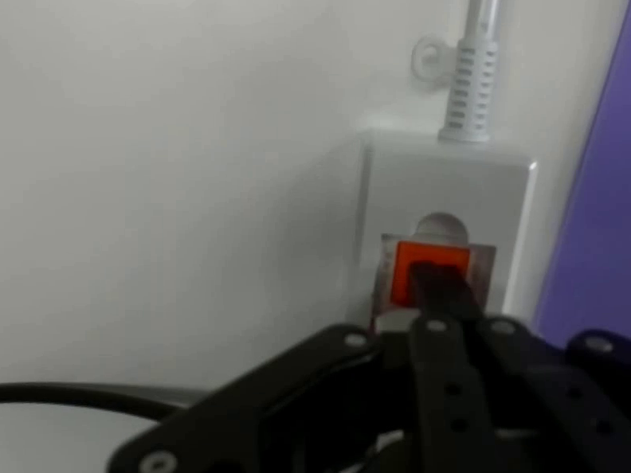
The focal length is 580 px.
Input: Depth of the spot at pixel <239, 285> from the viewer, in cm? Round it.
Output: ~22 cm
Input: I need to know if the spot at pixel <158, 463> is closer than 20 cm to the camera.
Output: yes
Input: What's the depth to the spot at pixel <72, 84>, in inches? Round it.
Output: ~8 in
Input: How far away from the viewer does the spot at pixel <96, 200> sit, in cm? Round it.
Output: ~22 cm
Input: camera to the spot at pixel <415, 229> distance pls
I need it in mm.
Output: ~174 mm
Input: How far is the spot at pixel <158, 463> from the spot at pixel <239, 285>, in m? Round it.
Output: ~0.13 m
